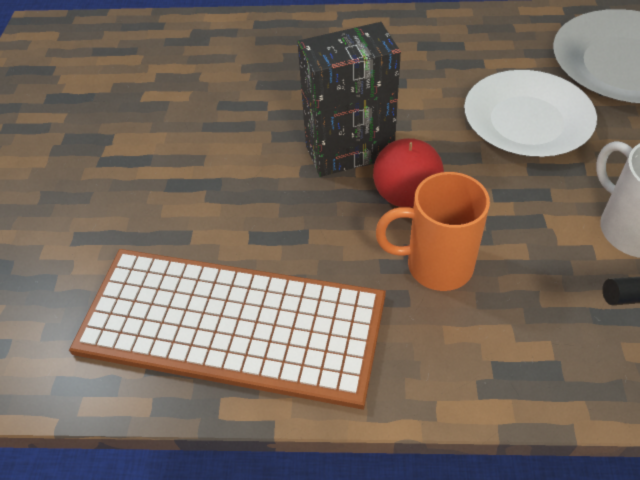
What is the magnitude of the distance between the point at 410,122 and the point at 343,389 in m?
0.394

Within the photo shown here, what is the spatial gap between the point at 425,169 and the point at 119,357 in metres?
0.375

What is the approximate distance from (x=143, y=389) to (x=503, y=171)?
0.484m

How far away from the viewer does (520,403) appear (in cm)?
62.6

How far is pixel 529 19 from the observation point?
995mm

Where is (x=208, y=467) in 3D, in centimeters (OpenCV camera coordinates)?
(-21.7, 44.3, 129.5)

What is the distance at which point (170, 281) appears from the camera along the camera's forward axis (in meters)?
0.708

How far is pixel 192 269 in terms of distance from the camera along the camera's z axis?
717 millimetres

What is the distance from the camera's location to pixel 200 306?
2.255ft

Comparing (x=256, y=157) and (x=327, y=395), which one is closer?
(x=327, y=395)

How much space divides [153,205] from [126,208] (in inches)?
1.27

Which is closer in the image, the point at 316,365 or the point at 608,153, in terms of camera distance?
the point at 316,365

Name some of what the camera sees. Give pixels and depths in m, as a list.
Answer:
- mug (622, 200): 0.692 m

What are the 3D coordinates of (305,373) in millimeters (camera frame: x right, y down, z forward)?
(-14, 128, 636)

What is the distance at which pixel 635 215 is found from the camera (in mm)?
684

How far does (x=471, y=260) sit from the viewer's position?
679 millimetres

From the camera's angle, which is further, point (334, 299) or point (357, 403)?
point (334, 299)

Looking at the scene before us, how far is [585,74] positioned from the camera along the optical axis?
2.948 ft
